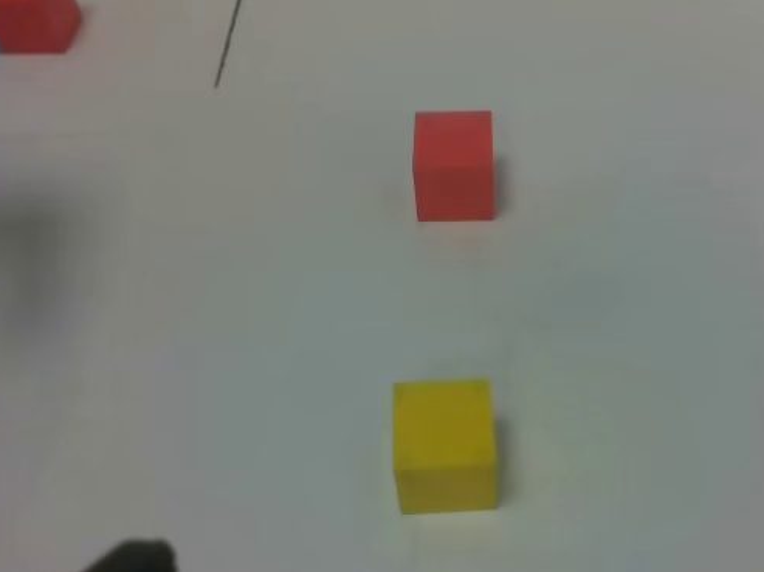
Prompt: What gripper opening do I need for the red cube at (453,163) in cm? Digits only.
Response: 4.1

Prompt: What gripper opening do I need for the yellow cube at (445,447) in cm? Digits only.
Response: 4.0

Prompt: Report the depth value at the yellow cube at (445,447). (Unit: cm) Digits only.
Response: 37.2

